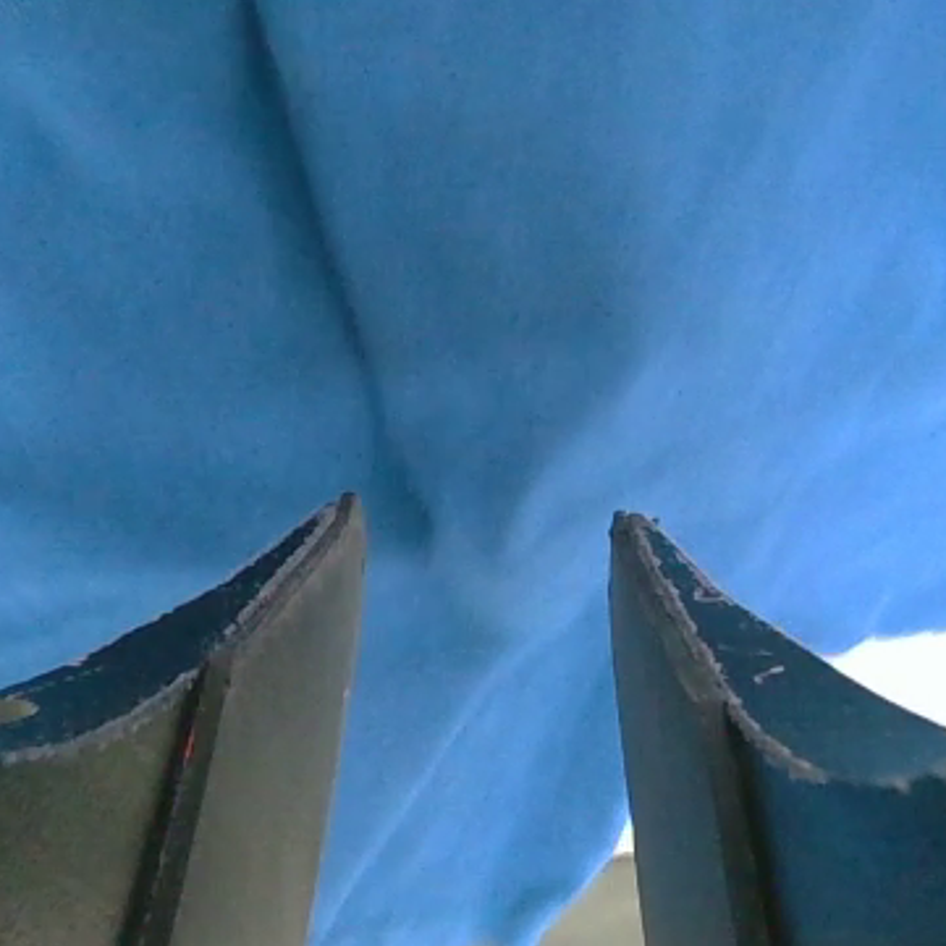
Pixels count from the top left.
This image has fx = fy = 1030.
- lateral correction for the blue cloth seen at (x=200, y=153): left
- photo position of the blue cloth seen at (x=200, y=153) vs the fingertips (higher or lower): higher
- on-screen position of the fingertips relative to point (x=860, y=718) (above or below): above
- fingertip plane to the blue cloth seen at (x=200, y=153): 4 cm
